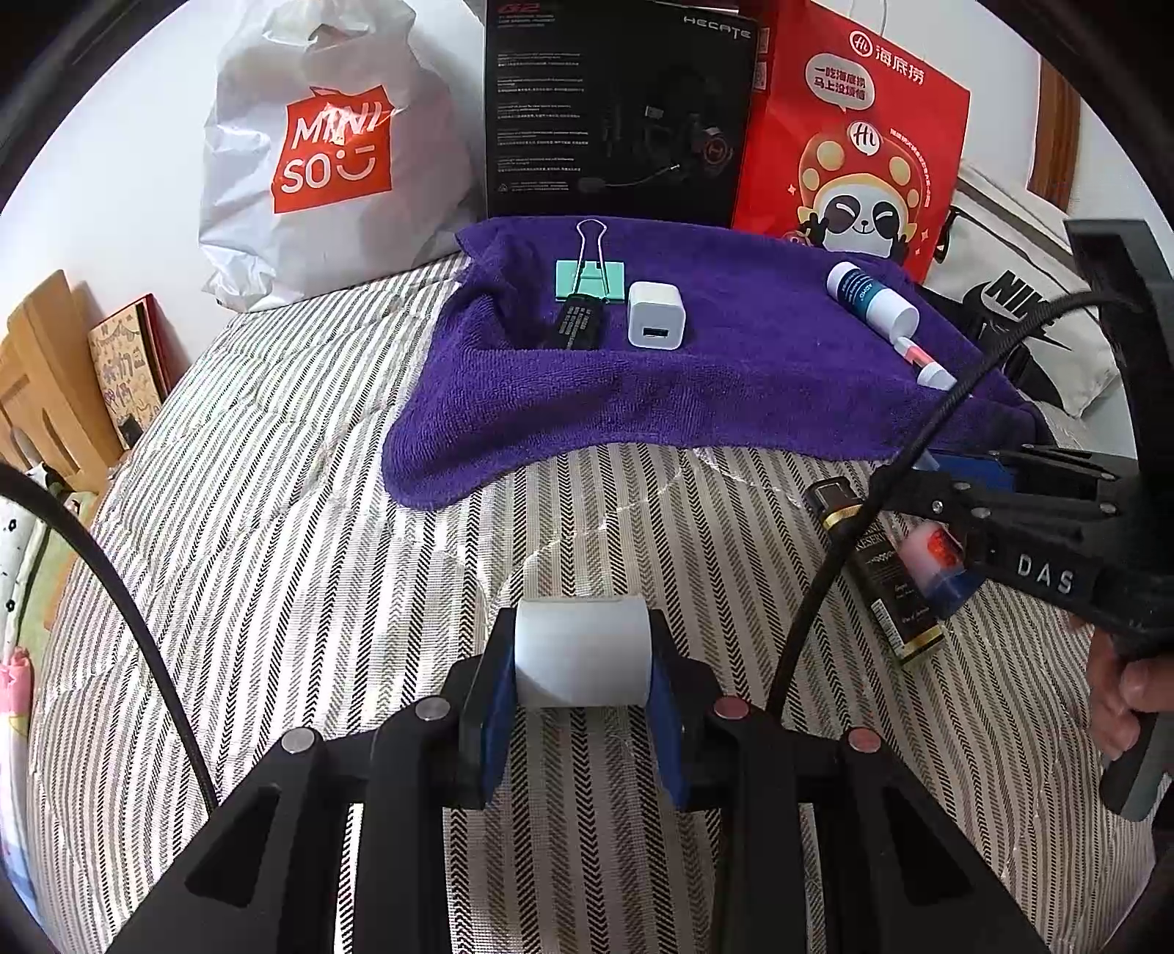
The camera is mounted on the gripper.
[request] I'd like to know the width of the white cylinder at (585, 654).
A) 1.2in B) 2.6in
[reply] A) 1.2in
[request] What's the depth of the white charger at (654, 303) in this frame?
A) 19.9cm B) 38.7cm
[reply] A) 19.9cm
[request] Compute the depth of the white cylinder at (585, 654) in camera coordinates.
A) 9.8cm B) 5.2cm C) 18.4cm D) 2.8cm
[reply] A) 9.8cm
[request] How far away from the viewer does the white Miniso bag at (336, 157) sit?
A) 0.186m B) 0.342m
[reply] A) 0.186m
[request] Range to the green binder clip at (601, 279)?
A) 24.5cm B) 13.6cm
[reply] A) 24.5cm
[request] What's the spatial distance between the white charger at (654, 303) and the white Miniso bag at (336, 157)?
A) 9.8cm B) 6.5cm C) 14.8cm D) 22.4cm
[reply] D) 22.4cm
